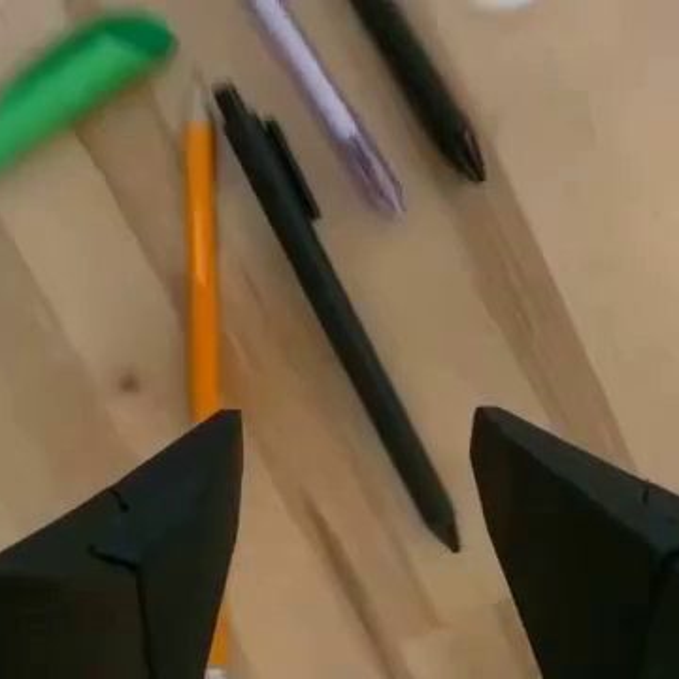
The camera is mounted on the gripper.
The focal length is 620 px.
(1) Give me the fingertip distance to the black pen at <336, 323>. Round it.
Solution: 6 centimetres
